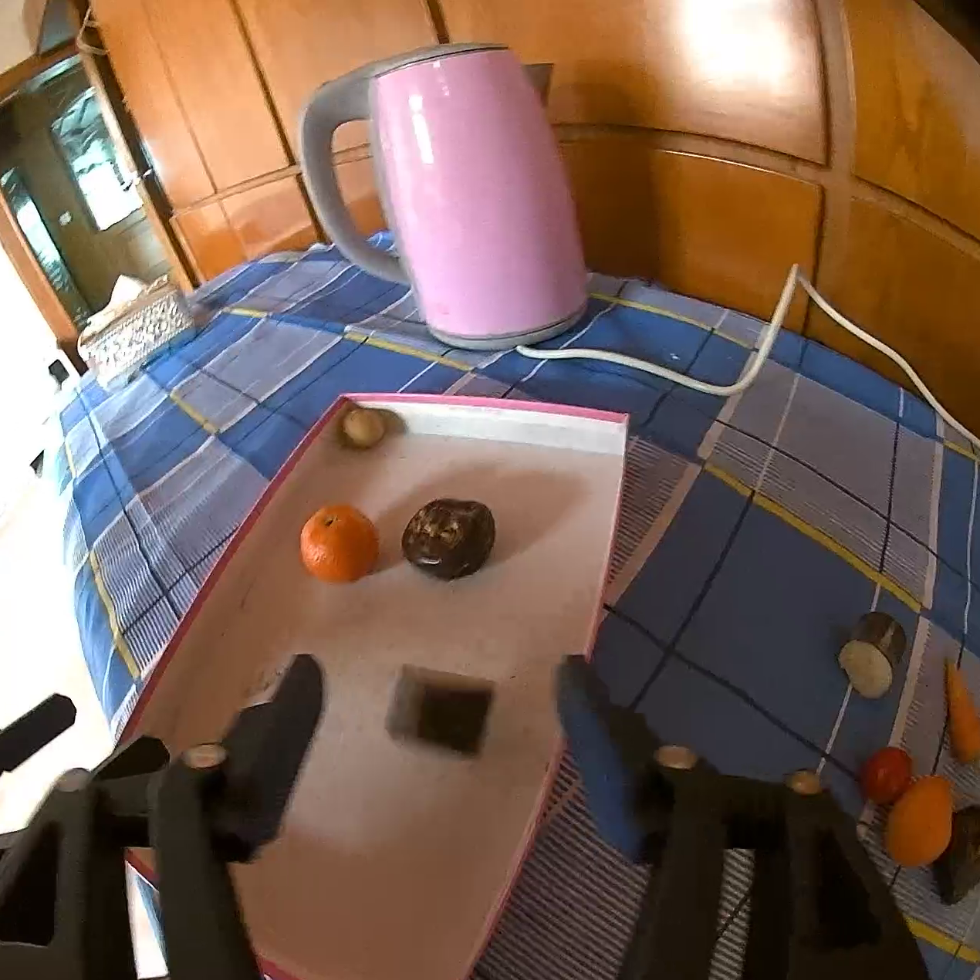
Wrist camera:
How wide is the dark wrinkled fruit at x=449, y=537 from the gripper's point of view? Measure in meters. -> 0.045 meters
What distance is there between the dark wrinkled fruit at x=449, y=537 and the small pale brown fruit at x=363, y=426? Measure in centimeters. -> 11.4 centimeters
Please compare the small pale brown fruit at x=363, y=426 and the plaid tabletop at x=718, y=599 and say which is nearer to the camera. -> the plaid tabletop
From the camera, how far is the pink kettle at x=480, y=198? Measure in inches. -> 10.1 inches
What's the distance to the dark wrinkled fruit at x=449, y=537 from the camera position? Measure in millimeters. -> 215 millimeters
